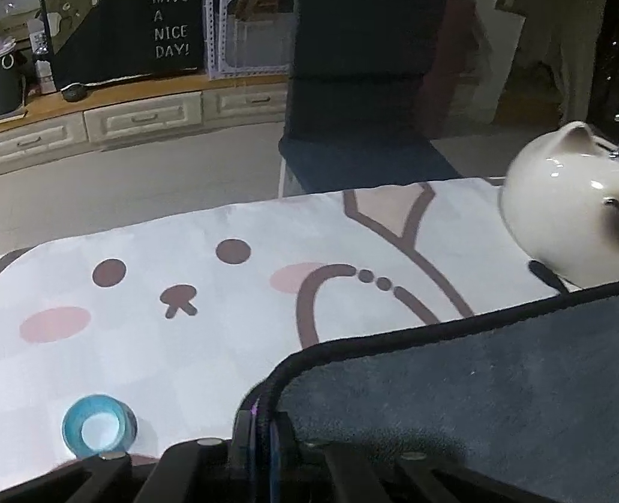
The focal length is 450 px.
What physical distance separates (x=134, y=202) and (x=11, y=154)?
0.66 meters

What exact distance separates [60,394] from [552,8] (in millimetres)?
3258

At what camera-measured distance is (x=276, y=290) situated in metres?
0.30

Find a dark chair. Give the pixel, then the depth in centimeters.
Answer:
[361, 78], 99.9 centimeters

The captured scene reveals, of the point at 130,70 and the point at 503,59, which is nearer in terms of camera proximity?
the point at 130,70

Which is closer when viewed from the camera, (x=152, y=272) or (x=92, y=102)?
(x=152, y=272)

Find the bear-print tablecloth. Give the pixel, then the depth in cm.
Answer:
(145, 301), 27.7 cm

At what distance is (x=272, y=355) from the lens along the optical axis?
260 millimetres

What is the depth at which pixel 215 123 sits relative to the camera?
186.5cm

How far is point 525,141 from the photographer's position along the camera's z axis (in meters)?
2.33

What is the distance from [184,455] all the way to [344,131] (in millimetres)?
1054

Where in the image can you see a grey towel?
(493, 391)

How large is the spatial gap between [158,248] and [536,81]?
300.7cm

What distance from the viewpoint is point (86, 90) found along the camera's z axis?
5.260ft

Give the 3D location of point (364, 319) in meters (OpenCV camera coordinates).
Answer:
(0.036, 0.044, 0.288)

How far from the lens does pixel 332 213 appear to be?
0.36 meters

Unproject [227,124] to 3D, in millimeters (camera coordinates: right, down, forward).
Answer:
(-348, -563, 1892)

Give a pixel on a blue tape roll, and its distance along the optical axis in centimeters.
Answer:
(98, 428), 20.4 centimeters

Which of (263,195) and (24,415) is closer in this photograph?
(24,415)

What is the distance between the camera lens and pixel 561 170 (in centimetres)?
32.3

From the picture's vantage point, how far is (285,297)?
0.963 ft
